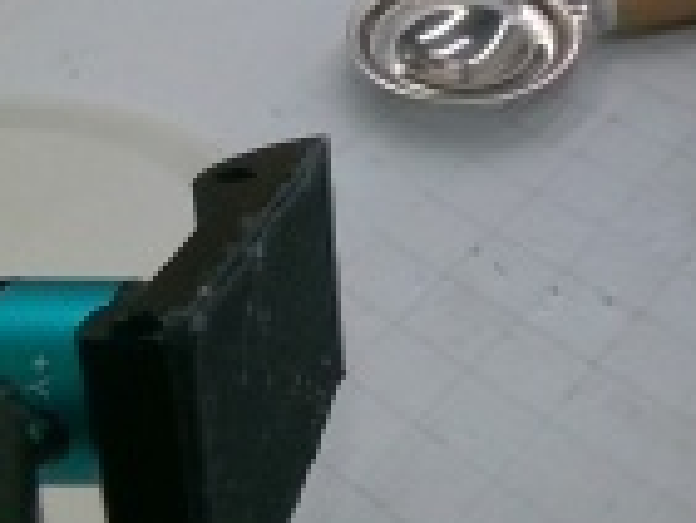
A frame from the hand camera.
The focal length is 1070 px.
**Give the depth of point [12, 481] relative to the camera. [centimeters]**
6.7 centimeters

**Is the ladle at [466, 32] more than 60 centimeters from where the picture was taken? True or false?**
false

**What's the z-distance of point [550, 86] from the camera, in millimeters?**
330 millimeters

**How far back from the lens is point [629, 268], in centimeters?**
27.6 centimeters

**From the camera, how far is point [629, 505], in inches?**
9.1 inches

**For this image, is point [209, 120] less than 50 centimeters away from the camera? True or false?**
true

